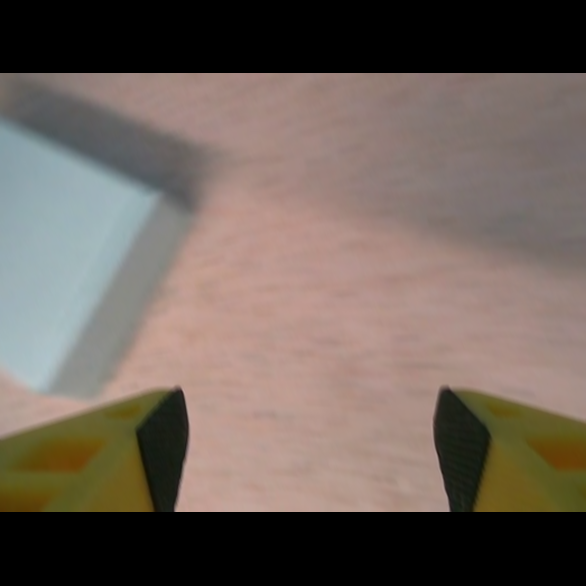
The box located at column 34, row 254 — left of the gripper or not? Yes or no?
yes
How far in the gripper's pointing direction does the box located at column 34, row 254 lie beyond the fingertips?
11.0cm
